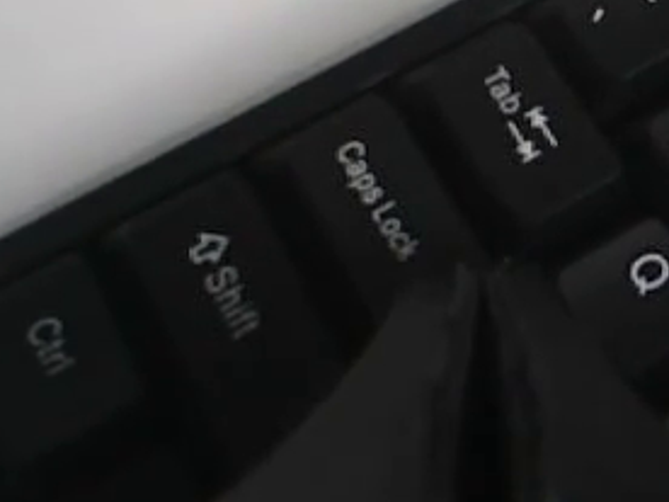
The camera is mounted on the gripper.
Would pixel column 88, row 391 be farther from the viewpoint than pixel column 112, row 149?
A. Yes B. No
B. No
Estimate how far pixel column 432, row 117 lies from pixel column 238, row 52 in the physical scene.
A. 3.5 centimeters B. 7.2 centimeters
A. 3.5 centimeters
Which of pixel column 357, row 493 and pixel column 238, row 52 is the camera farther from?
A. pixel column 357, row 493 B. pixel column 238, row 52
B. pixel column 238, row 52
What's the depth to pixel column 384, row 391?
A. 9.1 centimeters B. 16.4 centimeters
A. 9.1 centimeters
Find the distance between pixel column 432, row 117 and the camera.
A. 3.7 centimeters B. 13.8 centimeters C. 7.1 centimeters
B. 13.8 centimeters
Estimate how far from the lens pixel column 144, row 379 is.
A. 2.9 centimeters B. 27.9 centimeters C. 13.2 centimeters D. 6.2 centimeters
C. 13.2 centimeters
How far would I have to move to get from pixel column 112, row 149 to pixel column 144, row 379 in a straight line?
A. 1.7 centimeters B. 8.1 centimeters C. 3.8 centimeters D. 17.6 centimeters
C. 3.8 centimeters
